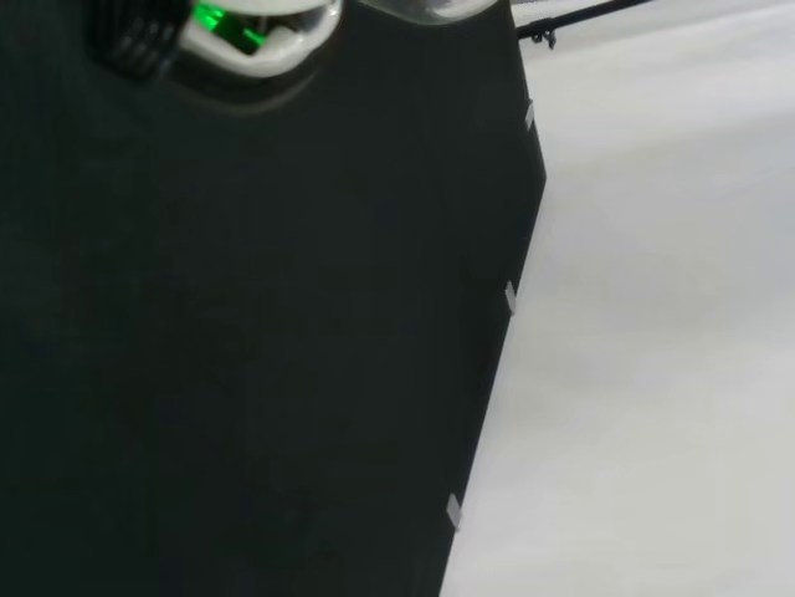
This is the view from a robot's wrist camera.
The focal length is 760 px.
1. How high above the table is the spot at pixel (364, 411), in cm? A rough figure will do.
0 cm
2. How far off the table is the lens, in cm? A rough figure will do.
28 cm
